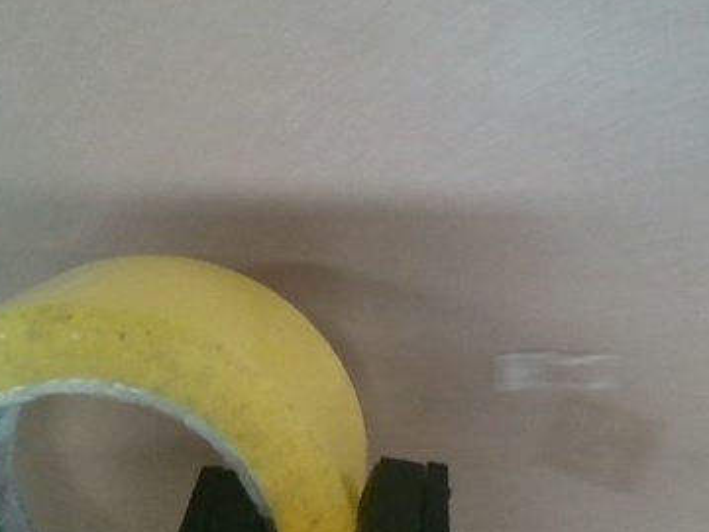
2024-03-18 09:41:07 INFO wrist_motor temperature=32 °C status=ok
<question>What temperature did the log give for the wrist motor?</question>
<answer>32 °C</answer>
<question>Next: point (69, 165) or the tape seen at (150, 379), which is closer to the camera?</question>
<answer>The tape seen at (150, 379).</answer>
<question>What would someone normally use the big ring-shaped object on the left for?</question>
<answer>Sticking or sealing things</answer>
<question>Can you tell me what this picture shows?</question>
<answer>A large yellow roll of tape sits between two black gripper fingers over a plain pinkish-grey surface, with a small clear strip off to the right.</answer>
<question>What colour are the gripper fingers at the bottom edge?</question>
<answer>The gripper fingers are black.</answer>
